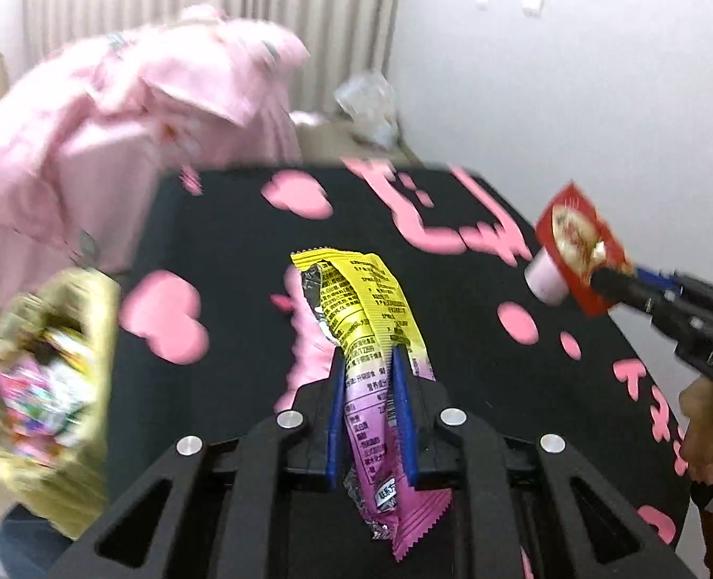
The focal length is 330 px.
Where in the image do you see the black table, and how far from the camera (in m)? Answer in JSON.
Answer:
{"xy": [243, 238], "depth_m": 0.303}

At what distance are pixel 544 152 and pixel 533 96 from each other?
0.610 ft

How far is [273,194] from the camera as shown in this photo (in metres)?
0.364

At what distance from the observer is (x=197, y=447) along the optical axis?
0.215ft

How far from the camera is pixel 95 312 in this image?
21.2 cm

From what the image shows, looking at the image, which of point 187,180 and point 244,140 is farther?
point 244,140

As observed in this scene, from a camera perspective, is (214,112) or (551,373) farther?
(214,112)

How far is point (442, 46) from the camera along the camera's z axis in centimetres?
115.2

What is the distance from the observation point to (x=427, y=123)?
1.445m

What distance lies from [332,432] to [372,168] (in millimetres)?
436

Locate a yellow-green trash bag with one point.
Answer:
(42, 392)

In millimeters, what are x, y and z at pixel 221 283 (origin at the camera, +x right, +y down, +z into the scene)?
(-114, -5, 259)

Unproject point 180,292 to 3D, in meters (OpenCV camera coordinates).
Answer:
(-0.145, 0.003, 0.241)

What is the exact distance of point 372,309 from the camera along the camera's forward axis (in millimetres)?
119

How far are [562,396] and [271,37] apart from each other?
70.2 centimetres

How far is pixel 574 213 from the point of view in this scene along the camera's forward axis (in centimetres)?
15.6

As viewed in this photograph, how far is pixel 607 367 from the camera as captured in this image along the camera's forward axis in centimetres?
26.8

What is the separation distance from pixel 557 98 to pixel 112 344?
104.5 centimetres

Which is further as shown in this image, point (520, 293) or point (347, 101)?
point (347, 101)
